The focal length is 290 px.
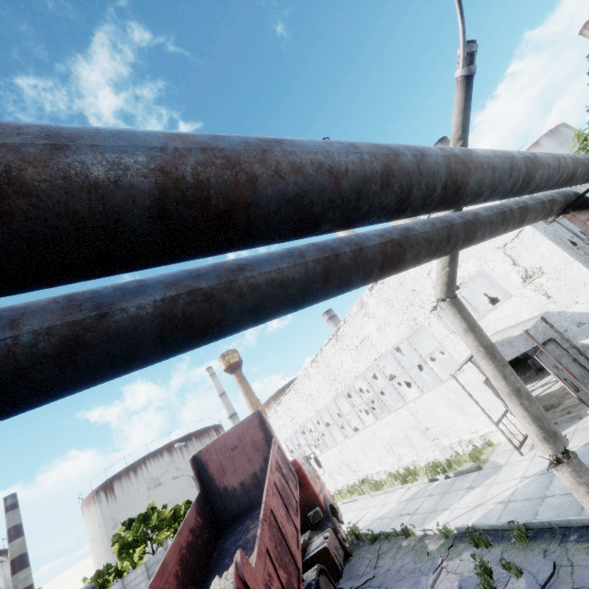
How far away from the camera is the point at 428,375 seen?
20.7 meters

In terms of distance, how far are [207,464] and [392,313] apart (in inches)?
386

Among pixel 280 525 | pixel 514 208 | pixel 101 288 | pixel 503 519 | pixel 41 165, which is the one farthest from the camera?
pixel 503 519

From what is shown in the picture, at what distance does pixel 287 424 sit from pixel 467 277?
2012 cm

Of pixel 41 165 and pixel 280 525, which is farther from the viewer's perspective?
pixel 280 525

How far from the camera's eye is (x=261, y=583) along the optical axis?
4789mm

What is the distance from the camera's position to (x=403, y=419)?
1480 cm

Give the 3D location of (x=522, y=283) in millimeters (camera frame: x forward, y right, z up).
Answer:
(9375, 7251, 337)

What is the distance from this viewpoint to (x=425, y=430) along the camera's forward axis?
13883 millimetres

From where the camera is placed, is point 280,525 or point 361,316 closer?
point 280,525

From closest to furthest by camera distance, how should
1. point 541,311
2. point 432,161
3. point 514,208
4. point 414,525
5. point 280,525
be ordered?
point 432,161 → point 514,208 → point 280,525 → point 541,311 → point 414,525

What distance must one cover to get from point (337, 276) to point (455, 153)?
1.45 metres

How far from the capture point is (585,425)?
8484 millimetres

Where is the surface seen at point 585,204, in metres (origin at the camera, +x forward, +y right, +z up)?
(8.05, 7.96, 2.45)

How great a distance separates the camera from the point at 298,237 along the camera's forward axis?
5.85ft

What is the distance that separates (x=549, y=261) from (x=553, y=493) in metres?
6.08

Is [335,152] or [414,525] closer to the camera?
[335,152]

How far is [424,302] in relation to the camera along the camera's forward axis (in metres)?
12.2

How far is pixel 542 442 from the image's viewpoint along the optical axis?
16.0 ft

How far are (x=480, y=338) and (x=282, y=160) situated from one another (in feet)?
17.7

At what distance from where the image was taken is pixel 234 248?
151 centimetres

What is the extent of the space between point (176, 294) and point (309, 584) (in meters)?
8.25

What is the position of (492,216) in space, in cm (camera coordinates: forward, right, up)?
(471, 317, 124)
